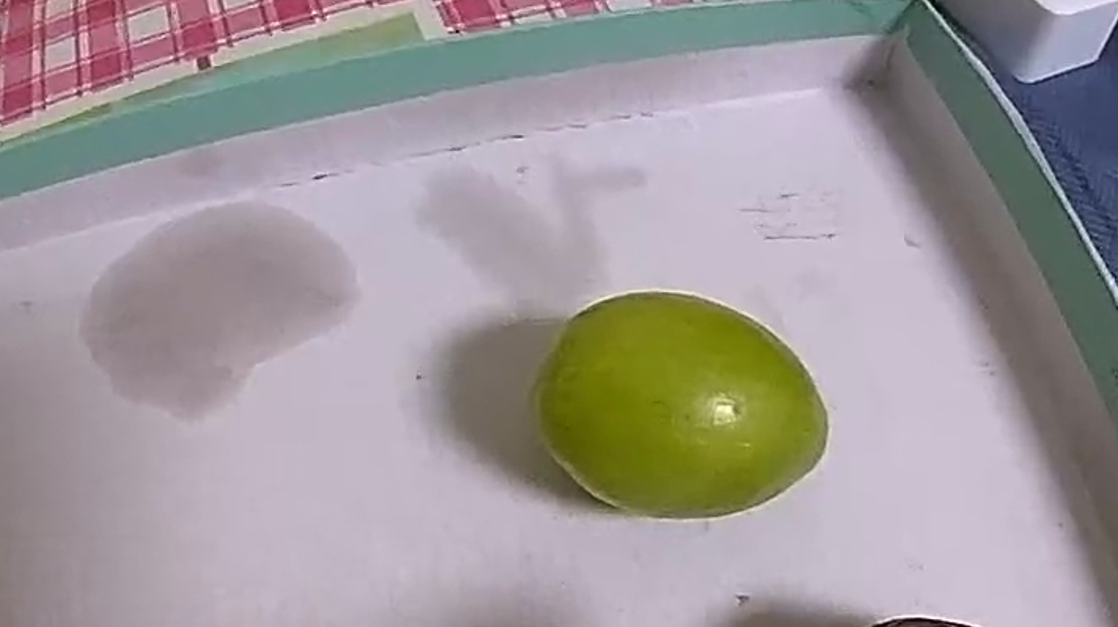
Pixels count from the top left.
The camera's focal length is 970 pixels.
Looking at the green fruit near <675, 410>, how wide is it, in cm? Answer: I'd put it at 4.9cm.
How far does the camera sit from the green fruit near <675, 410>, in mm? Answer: Somewhere near 150mm.
